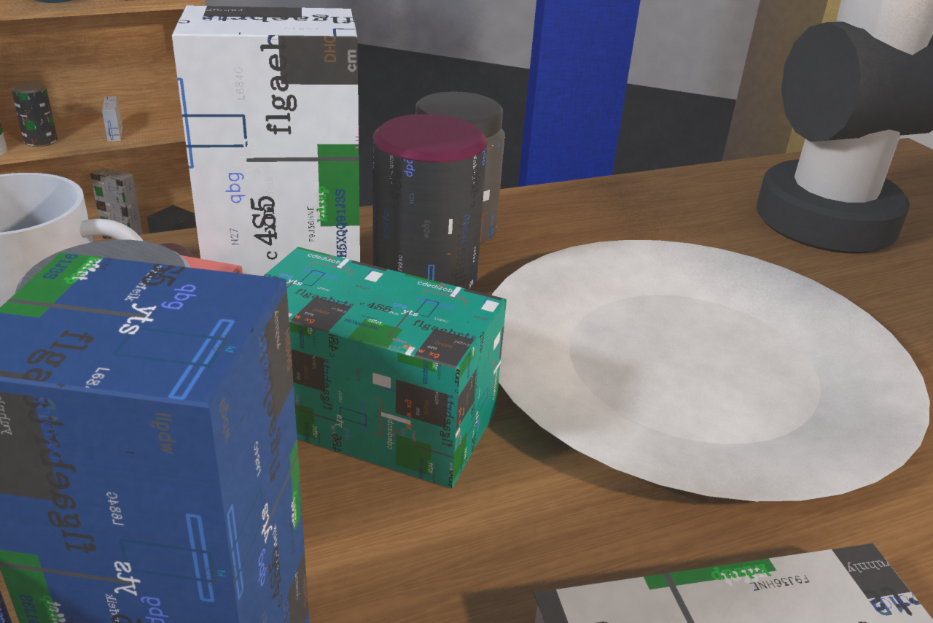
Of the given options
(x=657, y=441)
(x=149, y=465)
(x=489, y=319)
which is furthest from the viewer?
(x=657, y=441)

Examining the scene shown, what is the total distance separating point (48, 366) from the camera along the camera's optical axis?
0.694 ft

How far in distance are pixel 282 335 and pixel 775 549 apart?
28.1cm

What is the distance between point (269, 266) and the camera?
53.9 cm

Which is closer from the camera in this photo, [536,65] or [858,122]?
[858,122]

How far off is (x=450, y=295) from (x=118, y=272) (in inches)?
8.56

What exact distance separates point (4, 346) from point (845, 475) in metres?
0.391

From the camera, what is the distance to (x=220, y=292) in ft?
0.802

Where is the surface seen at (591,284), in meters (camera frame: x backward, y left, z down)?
(-0.598, -0.088, -0.019)

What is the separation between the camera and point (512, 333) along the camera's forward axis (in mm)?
534

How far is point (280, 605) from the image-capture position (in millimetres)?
293

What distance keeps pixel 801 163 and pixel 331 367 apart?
46.4cm

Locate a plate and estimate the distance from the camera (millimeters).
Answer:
(708, 370), 529 millimeters

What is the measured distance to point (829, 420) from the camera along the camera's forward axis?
490 millimetres

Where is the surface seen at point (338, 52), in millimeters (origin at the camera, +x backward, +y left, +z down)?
(-473, 71, -144)

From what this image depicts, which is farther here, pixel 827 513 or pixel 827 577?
pixel 827 513

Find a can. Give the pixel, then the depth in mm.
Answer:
(428, 197), 535 mm

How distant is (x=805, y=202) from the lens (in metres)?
0.674

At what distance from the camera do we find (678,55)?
10.626ft
